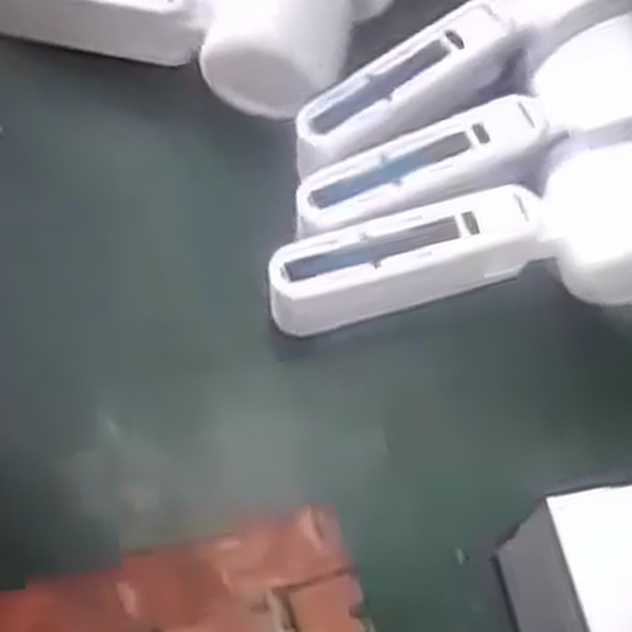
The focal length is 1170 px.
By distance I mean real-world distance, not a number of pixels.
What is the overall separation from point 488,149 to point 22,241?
197 mm

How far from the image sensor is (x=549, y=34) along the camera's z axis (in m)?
0.460

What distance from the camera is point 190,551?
0.383m

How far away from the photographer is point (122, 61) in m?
0.485

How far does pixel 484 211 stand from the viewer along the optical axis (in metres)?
0.434

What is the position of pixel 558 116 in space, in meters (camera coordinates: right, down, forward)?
(0.094, -0.078, 0.454)

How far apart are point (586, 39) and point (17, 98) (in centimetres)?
23.3

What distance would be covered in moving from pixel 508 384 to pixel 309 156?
0.457 ft

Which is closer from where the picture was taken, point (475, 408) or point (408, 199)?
point (408, 199)

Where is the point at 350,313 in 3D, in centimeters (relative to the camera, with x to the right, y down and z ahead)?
(1.3, -0.2, 45.0)

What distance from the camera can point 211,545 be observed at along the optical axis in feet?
1.259

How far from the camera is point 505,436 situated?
0.517 metres

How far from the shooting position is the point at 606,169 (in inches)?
17.06

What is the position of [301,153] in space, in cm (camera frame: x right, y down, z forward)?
(-0.5, -6.3, 45.1)

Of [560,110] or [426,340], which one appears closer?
[560,110]

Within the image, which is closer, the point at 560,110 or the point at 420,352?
the point at 560,110

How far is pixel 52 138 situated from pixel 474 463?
227mm

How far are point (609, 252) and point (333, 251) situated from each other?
102 mm

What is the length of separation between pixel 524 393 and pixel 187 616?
19.7 centimetres

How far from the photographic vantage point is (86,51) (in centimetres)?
48.3

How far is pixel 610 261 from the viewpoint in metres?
0.440
